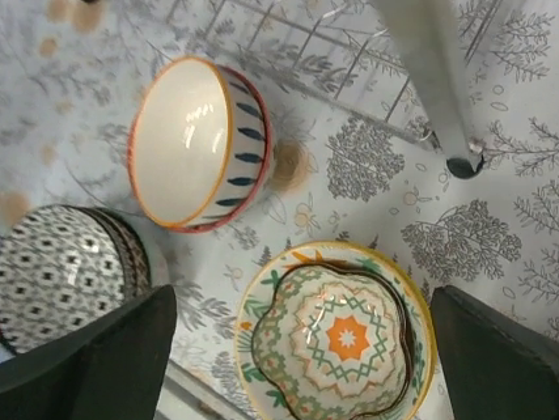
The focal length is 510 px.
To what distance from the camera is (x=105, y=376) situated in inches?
3.80

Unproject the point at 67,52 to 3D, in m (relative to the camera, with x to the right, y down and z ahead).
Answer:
(-0.204, -0.151, 0.505)

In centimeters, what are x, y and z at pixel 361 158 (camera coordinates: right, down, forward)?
(5.9, -3.6, 36.5)

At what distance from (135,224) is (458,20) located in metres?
0.269

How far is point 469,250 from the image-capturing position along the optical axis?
326 mm

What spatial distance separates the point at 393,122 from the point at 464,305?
0.846 ft

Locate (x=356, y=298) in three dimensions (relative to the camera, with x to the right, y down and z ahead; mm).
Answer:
(49, 56, 321)

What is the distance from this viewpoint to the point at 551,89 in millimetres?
314

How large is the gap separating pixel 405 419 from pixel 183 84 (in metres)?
0.251

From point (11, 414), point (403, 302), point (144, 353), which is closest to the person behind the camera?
point (11, 414)

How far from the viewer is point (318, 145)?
38.0 cm

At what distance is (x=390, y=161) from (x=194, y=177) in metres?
0.137

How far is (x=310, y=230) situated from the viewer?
376 mm

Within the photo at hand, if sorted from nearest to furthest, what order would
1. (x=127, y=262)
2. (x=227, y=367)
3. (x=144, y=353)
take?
(x=144, y=353) < (x=127, y=262) < (x=227, y=367)

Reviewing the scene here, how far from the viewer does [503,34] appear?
1.083 ft

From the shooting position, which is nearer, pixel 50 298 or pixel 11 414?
pixel 11 414

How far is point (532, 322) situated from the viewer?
30.5 cm

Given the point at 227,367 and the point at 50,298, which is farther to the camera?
the point at 227,367

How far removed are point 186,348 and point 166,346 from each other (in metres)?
0.290

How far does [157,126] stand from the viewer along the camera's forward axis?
1.225 ft

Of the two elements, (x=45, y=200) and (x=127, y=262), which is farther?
(x=45, y=200)

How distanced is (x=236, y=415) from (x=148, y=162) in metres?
0.200

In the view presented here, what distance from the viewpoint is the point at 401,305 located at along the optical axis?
0.920 ft
